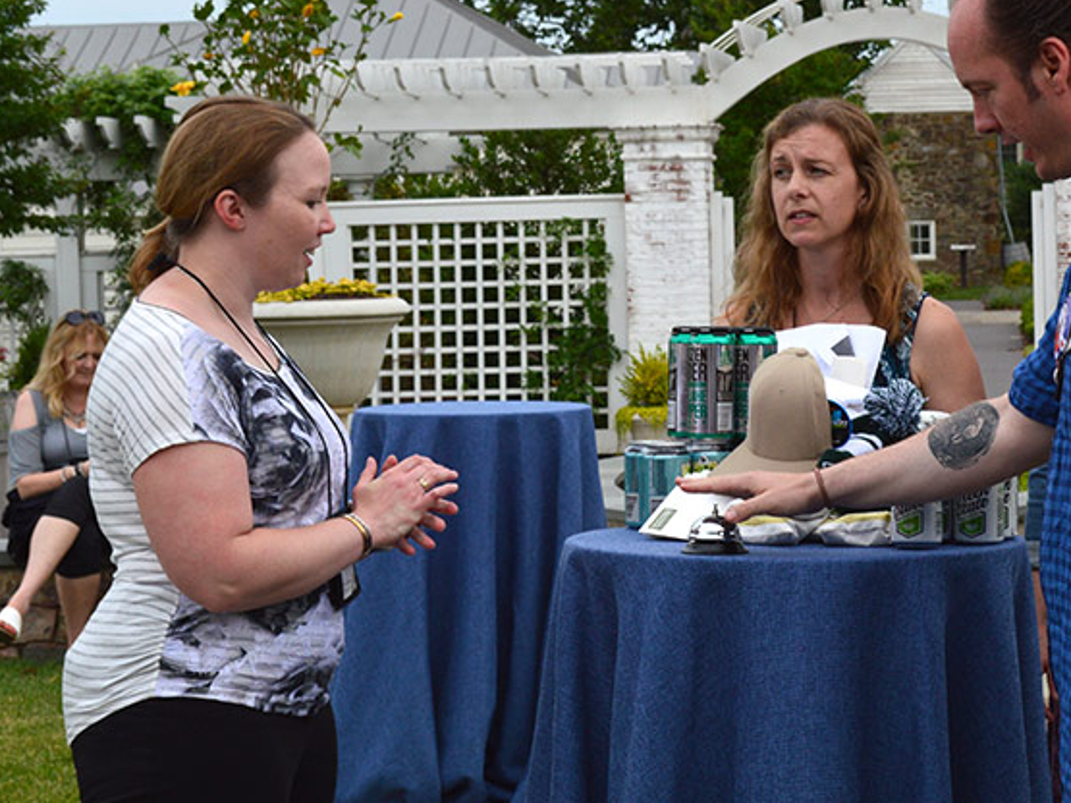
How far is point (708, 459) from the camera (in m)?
2.801
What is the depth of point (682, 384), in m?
2.818
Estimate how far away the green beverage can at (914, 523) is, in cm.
255.1
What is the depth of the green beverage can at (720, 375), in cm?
278.5
